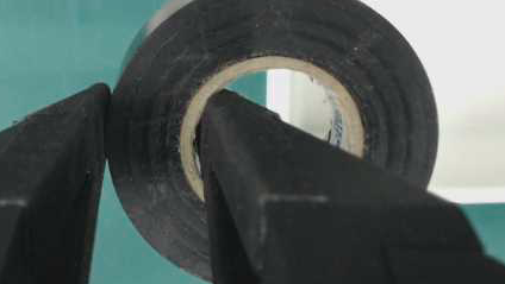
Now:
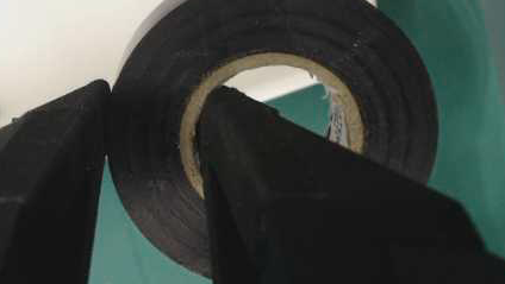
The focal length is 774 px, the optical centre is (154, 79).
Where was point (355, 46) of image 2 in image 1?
moved
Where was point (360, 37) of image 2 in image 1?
moved
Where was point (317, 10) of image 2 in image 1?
moved
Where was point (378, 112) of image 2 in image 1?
moved
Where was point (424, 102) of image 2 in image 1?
moved
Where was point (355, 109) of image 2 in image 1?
moved
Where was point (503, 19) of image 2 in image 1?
out of view
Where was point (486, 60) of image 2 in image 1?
out of view
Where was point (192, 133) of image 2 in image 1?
moved
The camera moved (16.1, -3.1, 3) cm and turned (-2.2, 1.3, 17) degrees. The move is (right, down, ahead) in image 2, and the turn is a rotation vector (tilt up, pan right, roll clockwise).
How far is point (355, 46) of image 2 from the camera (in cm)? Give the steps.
Same point in image 1: it moved, so can't triangulate
Depth by eye: about 15.0 cm
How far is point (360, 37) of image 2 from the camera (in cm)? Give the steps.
Same point in image 1: it moved, so can't triangulate
Depth by eye: about 15.0 cm
